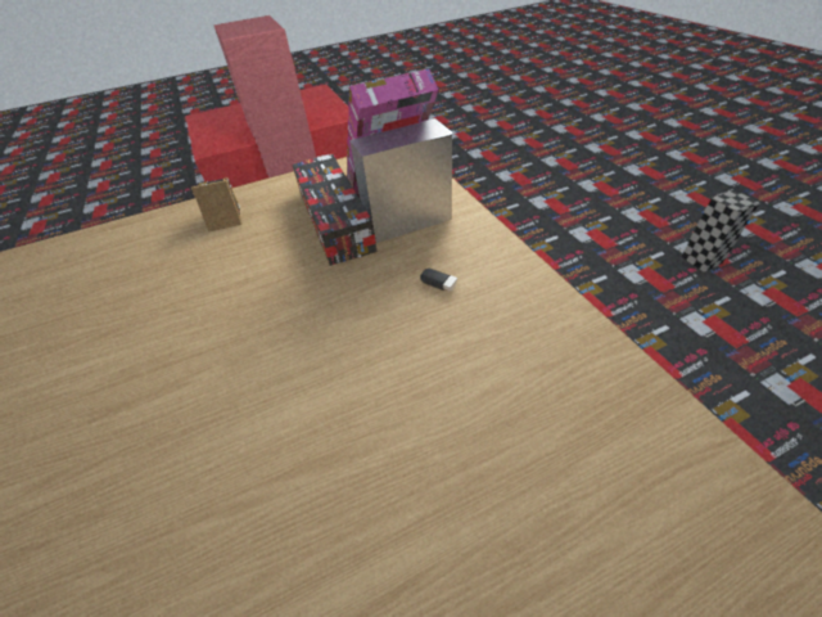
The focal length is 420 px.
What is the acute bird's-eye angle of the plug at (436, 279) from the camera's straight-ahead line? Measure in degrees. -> 54
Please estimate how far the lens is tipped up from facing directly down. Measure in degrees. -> 44
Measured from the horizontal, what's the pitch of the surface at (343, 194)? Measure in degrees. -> 0
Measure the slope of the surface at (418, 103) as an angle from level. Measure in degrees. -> 56
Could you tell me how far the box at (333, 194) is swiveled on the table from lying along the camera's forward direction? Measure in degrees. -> 18
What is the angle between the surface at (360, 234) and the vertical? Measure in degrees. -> 0
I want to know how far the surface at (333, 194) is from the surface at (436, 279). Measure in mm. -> 232
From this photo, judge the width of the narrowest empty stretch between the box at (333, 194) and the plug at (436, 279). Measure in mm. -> 97
